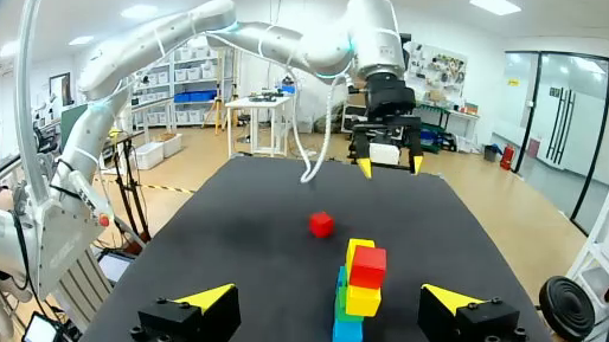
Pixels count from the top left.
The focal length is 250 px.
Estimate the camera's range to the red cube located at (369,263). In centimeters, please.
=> 22.2 centimeters
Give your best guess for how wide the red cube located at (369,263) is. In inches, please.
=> 1.2 inches
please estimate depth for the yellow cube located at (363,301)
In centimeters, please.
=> 22.6 centimeters
